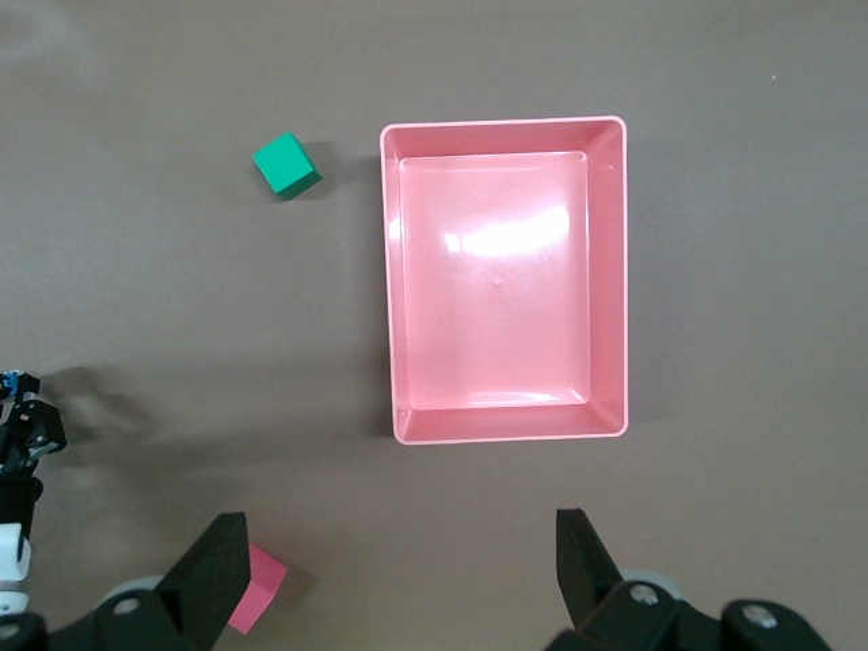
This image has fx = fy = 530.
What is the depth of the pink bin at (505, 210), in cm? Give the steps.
Real size ≈ 33.1 cm
Edges: (502, 120), (514, 439)
Size in the image = sqrt((514 - 502)^2 + (439 - 120)^2) = 319 px
Distance = focal length * real size / size in the image = 530 * 33.1 / 319 = 55.0 cm
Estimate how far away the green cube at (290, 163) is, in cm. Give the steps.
Real size ≈ 5.0 cm
Edges: (267, 179), (306, 154)
Size in the image = sqrt((306 - 267)^2 + (179 - 154)^2) = 46 px
Distance = focal length * real size / size in the image = 530 * 5.0 / 46 = 57.6 cm
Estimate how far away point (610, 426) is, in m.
0.568
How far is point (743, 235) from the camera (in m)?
0.611
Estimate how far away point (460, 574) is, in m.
0.660
